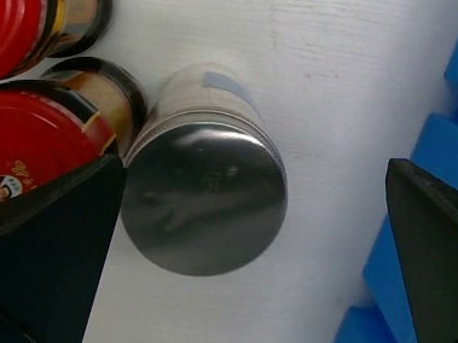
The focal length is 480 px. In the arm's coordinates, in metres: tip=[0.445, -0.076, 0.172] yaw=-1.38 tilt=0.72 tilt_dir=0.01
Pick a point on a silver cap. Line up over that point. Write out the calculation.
Silver cap: pixel (203, 203)
Going straight down, the gripper lands at: (249, 161)
Error right in the picture ≈ -0.015 m
Error up in the picture ≈ -0.014 m
Picture right, in the arm's axes = (cos(yaw), sin(yaw)) = (cos(-1.38), sin(-1.38)) = (0.190, -0.982)
Picture up, in the arm's axes = (-sin(yaw), cos(yaw)) = (0.982, 0.190)
Move = error right × picture right + error up × picture up = -0.015 × (0.190, -0.982) + (-0.014) × (0.982, 0.190) = (-0.017, 0.012) m
Target = tip + move = (0.445, -0.076) + (-0.017, 0.012) = (0.428, -0.064) m
Distance to move = √((-0.017)² + 0.012²) = 0.021 m
Already lined up (within 0.02 m)? 0.021 ≥ 0.02, so no
